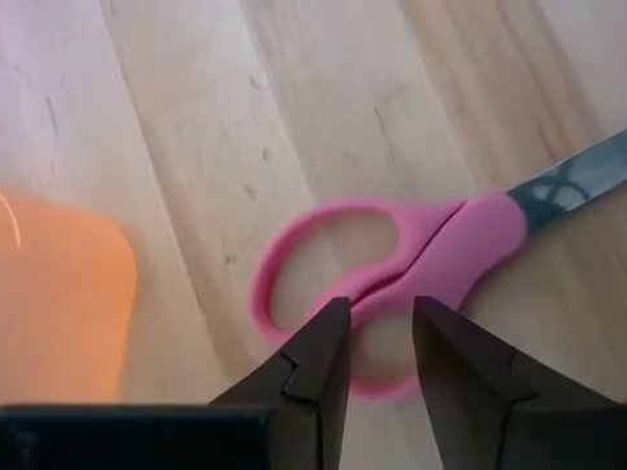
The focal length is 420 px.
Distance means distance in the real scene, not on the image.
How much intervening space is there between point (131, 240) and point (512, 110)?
0.122 m

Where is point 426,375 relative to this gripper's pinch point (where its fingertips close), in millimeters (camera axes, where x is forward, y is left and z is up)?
(-16, -7, -11)

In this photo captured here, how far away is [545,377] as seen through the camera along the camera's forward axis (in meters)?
0.062

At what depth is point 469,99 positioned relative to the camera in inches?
4.50

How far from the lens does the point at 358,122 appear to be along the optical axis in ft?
0.403

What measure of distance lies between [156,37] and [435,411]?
0.463 feet

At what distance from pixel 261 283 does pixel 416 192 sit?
0.052 meters

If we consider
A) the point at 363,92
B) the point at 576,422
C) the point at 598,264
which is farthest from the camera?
the point at 363,92

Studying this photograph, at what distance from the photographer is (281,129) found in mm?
129

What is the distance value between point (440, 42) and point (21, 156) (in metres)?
0.147

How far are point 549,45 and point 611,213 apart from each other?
1.89 inches

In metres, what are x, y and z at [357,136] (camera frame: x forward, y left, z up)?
(0.123, -0.013, 0.029)

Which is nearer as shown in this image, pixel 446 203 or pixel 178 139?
pixel 446 203

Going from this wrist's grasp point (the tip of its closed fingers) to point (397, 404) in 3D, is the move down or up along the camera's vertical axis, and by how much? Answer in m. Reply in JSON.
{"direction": "down", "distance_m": 0.027}

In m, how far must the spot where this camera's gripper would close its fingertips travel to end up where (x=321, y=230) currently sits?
0.031

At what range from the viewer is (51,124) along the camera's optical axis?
0.503 ft

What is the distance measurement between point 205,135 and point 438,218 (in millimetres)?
77

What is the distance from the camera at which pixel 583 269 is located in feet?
0.340

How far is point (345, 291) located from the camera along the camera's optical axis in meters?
0.117

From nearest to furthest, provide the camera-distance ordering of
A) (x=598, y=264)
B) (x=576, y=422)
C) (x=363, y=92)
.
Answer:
(x=576, y=422), (x=598, y=264), (x=363, y=92)

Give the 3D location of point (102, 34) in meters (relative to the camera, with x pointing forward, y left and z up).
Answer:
(0.150, 0.072, 0.069)

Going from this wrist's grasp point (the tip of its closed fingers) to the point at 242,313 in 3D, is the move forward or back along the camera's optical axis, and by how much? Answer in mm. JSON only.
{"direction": "forward", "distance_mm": 21}

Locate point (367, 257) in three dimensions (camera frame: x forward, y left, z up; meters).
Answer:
(0.119, -0.016, -0.006)

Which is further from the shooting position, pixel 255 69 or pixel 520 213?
pixel 255 69

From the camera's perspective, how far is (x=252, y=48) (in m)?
0.134

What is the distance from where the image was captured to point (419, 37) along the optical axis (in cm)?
11.9
